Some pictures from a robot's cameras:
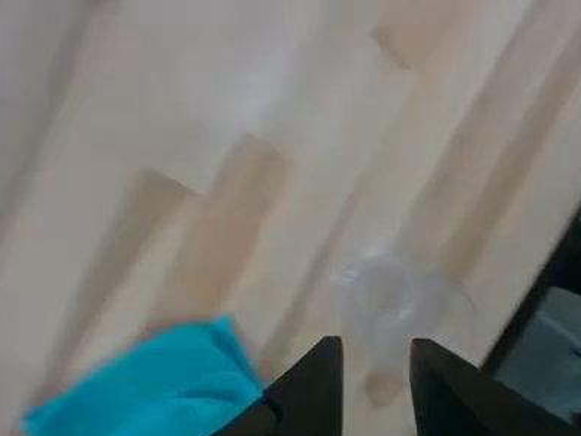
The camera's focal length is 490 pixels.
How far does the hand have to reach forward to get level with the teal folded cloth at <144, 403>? Around 18.6 cm to go.
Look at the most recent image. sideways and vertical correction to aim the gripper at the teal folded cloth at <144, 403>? Needs 14.2 cm to the left and 14.3 cm down to point at the teal folded cloth at <144, 403>.
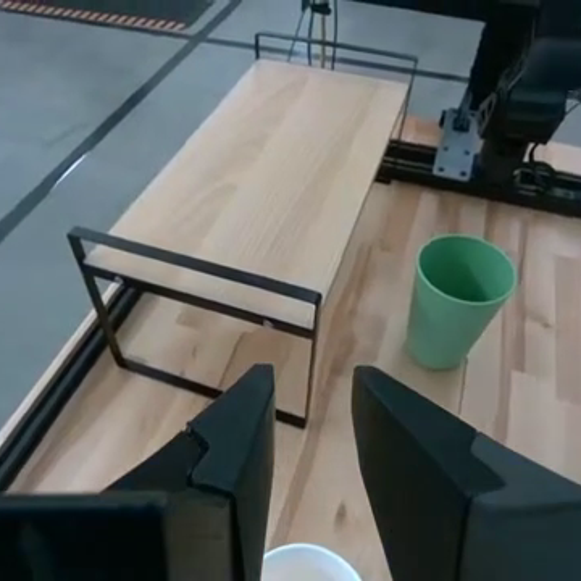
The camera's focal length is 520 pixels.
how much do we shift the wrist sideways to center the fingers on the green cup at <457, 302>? Should be 14.9 cm to the right.
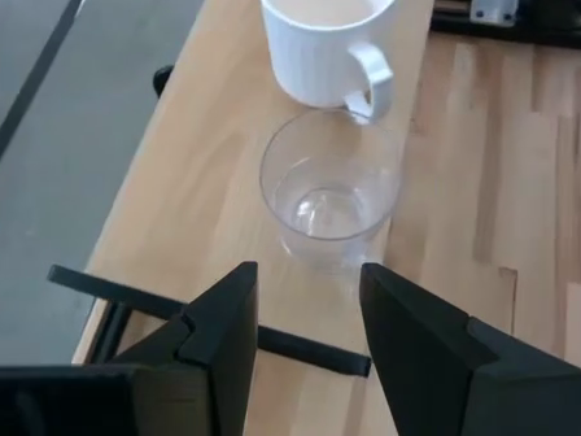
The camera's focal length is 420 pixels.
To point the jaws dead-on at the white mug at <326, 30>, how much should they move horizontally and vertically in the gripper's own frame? 1.9 cm to the right and 6.8 cm up, then it's aligned.
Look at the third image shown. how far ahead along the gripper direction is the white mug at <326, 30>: About 15.6 cm along the axis.
